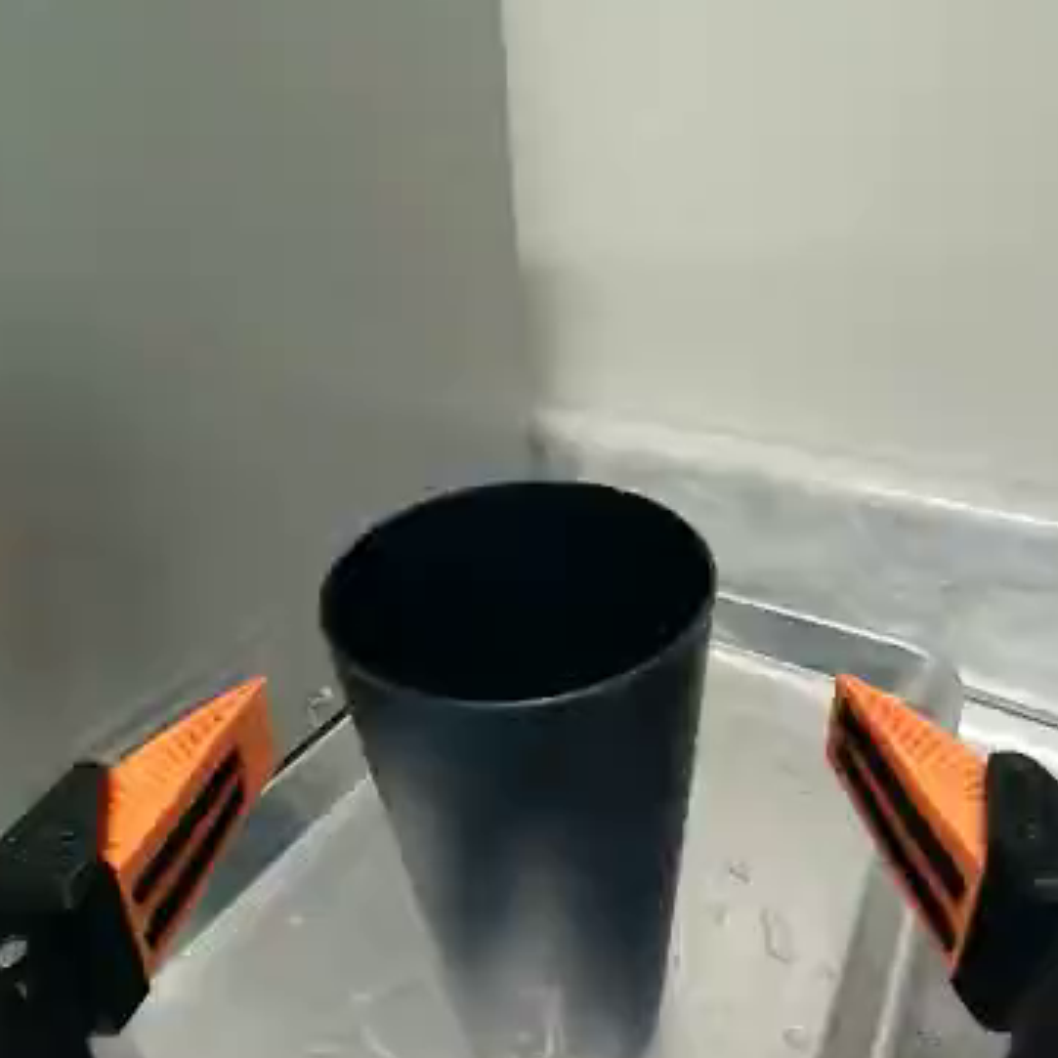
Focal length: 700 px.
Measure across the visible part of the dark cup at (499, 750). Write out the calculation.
True size ~ 16.0 cm
Edges: (467, 1034), (530, 481)
Size in the image = sqrt((530 - 467)**2 + (1034 - 481)**2) = 557 px
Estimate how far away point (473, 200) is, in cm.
31.0
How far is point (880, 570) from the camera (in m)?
0.362
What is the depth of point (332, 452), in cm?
28.1
